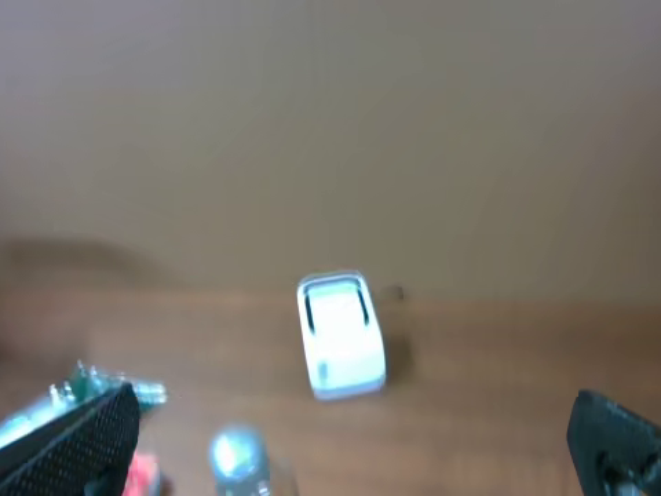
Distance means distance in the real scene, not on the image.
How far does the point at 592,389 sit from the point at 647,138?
30.9 cm

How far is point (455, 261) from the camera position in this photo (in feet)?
2.145

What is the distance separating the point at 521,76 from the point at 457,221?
20.4 centimetres

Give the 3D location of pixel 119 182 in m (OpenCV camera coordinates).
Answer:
(-0.354, -0.110, 0.769)

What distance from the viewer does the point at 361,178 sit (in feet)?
2.117

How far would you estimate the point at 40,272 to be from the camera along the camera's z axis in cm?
90.9

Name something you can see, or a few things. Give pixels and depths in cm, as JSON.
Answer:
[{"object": "scanner", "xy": [340, 335], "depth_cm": 51.5}]

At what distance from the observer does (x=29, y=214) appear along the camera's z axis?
855mm

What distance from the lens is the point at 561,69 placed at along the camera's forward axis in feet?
1.702

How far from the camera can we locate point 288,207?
69.7cm

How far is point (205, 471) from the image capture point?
0.442 meters

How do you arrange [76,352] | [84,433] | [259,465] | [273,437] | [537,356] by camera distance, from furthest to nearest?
[76,352], [537,356], [273,437], [259,465], [84,433]

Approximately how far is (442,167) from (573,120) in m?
0.170

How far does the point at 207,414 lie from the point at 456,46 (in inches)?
20.88

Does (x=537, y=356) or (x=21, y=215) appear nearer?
(x=537, y=356)

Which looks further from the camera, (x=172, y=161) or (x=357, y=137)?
(x=172, y=161)

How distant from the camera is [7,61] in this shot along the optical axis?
735 millimetres

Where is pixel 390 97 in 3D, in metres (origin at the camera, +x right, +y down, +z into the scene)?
(0.081, -0.200, 0.588)
